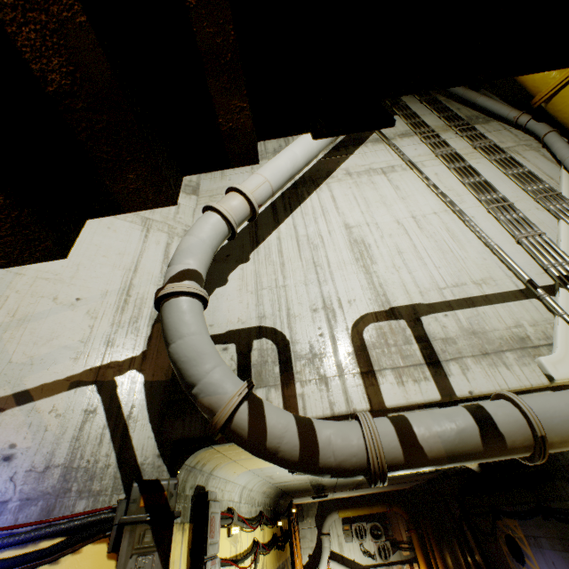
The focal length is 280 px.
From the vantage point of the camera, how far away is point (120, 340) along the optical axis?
3.92m

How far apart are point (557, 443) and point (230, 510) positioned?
15.6 feet

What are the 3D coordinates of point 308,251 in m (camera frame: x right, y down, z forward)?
(0.45, -0.61, 5.19)

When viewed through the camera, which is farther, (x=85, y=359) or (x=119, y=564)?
(x=85, y=359)

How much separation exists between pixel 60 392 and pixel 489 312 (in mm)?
5576

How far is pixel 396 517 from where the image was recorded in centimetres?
1636

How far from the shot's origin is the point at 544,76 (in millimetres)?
5586

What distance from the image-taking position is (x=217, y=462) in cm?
409

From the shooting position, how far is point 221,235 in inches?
162

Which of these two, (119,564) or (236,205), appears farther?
(236,205)

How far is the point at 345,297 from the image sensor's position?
4.46 meters

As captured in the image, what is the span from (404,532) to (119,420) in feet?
64.3

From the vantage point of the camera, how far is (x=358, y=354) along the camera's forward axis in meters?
3.84

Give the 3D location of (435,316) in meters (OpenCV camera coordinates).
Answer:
(2.16, 0.45, 4.07)

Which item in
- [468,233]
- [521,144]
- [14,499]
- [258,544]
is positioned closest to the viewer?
[14,499]

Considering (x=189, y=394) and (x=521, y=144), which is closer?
(x=189, y=394)

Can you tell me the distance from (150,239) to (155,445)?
3.47 metres

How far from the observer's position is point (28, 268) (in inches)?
154

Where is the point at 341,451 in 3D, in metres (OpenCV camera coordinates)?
(0.53, 1.55, 2.65)

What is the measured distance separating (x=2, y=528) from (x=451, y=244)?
21.2 ft

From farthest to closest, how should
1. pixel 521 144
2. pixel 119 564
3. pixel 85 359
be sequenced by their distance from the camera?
1. pixel 521 144
2. pixel 85 359
3. pixel 119 564

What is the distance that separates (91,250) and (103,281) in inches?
25.3

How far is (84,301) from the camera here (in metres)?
4.01
